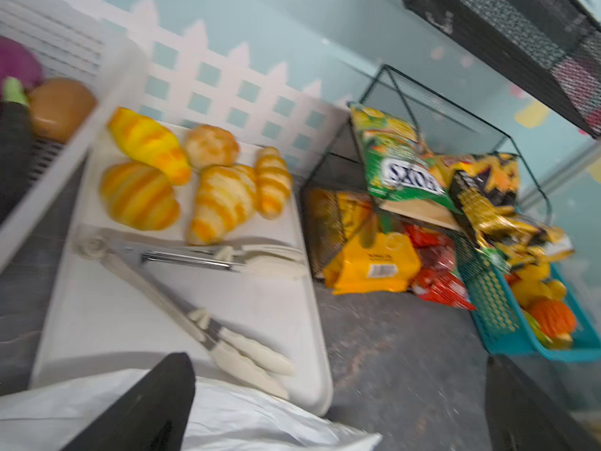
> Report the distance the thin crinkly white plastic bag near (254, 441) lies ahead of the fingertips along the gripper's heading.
about 10 centimetres
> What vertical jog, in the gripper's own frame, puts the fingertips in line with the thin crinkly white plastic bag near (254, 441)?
23 centimetres down
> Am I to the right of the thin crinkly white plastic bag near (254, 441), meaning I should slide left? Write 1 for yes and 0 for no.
1
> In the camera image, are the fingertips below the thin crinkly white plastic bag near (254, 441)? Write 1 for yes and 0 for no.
0
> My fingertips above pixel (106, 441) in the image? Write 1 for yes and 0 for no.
1
